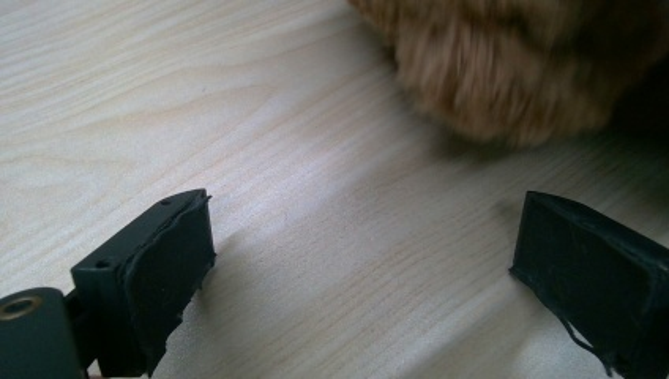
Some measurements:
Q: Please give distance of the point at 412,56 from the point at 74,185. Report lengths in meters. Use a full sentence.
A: In the real scene, the point at 412,56 and the point at 74,185 are separated by 0.113m, point to point.
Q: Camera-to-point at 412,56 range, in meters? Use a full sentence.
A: The z-distance from the camera to the point at 412,56 is 0.090m.
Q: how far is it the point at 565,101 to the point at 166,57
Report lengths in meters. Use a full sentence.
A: The point at 565,101 and the point at 166,57 are 0.140m apart.
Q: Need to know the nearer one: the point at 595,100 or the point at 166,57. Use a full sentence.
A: Between the point at 595,100 and the point at 166,57, the one more in the foreground is the point at 595,100.
